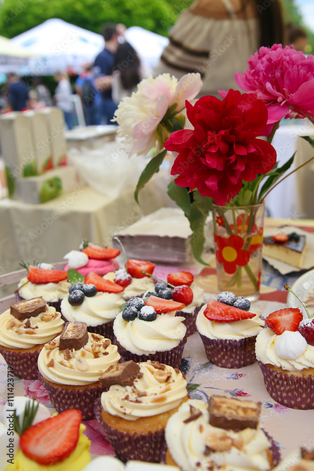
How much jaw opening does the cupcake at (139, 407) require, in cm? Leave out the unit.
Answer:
6.1
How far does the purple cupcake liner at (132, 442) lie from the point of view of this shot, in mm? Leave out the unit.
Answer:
494
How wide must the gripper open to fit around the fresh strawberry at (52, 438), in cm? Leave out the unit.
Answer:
3.3
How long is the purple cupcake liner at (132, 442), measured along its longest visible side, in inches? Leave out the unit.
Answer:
2.6
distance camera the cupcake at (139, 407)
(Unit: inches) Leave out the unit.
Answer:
19.4
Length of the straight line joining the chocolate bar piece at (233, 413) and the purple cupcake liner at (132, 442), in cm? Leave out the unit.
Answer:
9.9
